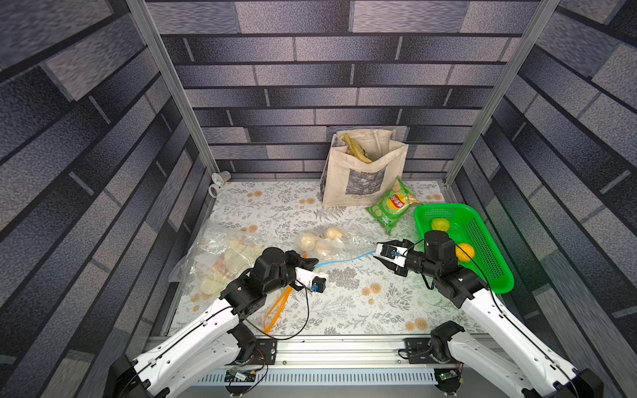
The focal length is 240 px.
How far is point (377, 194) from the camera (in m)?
1.080
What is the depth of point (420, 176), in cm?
127.5
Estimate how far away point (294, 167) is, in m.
1.222
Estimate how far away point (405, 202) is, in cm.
97.4
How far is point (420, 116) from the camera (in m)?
1.012
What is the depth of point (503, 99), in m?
0.906
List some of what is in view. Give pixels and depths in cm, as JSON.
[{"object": "green chips bag", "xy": [387, 211], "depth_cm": 101.4}, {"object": "yellow snack packet in tote", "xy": [354, 148], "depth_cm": 96.9}, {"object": "beige canvas tote bag", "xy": [358, 167], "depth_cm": 91.1}]
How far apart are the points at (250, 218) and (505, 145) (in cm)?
105.8
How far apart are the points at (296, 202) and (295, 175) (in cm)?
18.2
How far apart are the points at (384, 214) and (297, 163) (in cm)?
49.3
